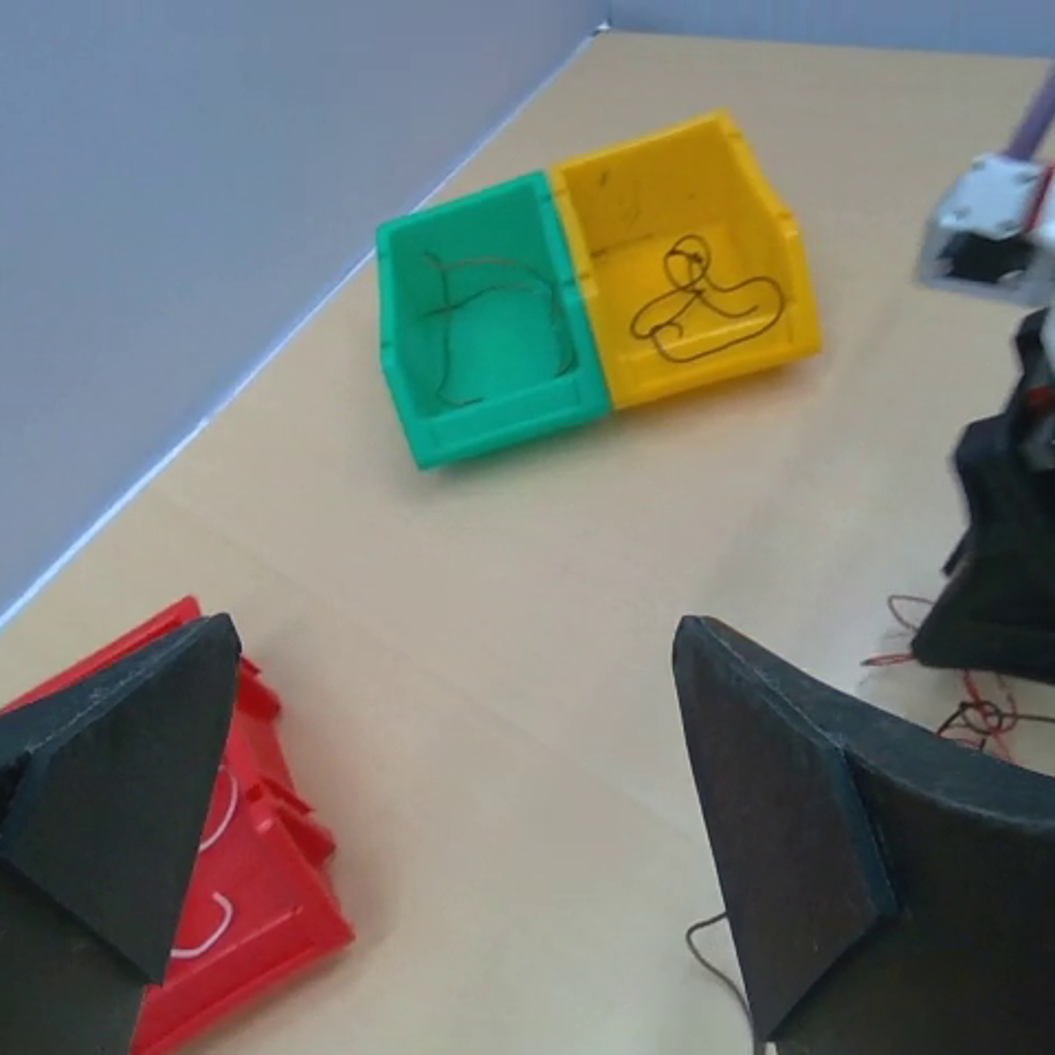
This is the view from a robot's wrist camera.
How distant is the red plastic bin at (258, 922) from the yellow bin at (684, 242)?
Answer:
0.486m
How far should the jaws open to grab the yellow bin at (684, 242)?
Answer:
0.119m
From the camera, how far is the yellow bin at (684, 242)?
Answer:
0.583m
